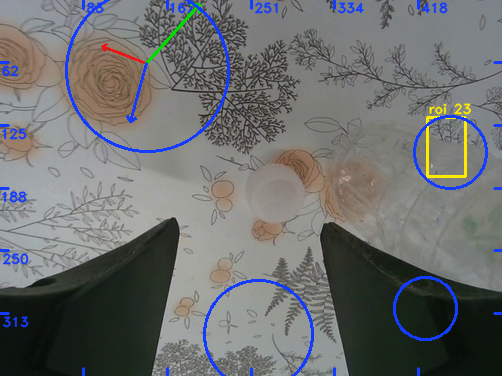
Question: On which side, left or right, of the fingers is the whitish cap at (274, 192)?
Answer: Right.

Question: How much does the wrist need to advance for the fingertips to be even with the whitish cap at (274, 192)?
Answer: 3.2 cm.

